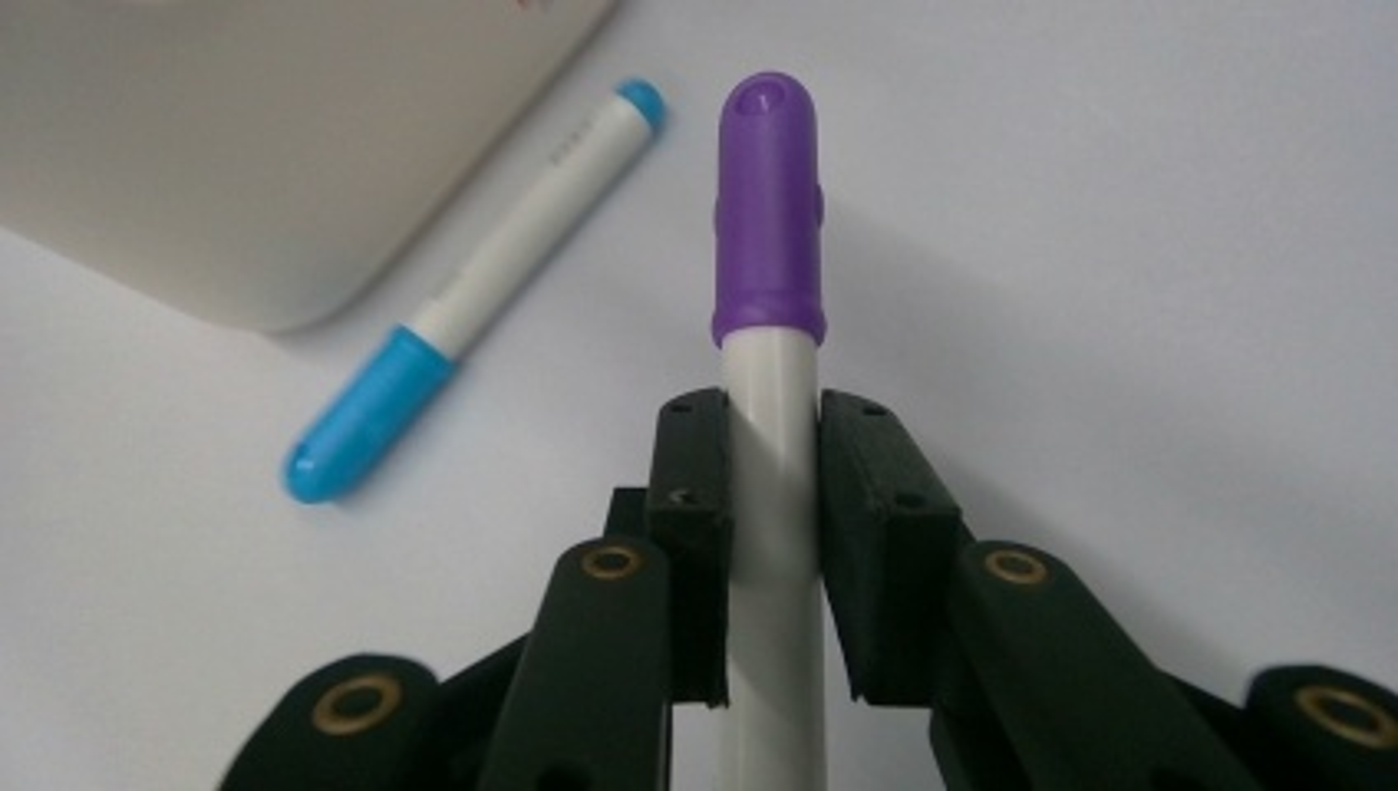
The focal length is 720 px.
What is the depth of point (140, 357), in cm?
20.5
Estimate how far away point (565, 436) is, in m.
0.173
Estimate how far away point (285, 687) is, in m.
0.164
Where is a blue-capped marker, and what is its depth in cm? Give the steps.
Pixel: (357, 430)
Opposite edges: (297, 498), (651, 85)
Apparent span = sqrt((651 - 297)**2 + (498 - 85)**2) = 544 px
Actual span ~ 13.5 cm
Depth = focal length * actual span / apparent span = 720 * 13.5 / 544 = 17.9 cm
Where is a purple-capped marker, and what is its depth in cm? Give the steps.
Pixel: (769, 212)
Opposite edges: (717, 209), (822, 207)
Apparent span = sqrt((822 - 717)**2 + (209 - 207)**2) = 105 px
Actual span ~ 1.6 cm
Depth = focal length * actual span / apparent span = 720 * 1.6 / 105 = 11.0 cm
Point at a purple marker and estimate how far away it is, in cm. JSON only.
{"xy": [769, 321], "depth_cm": 9.7}
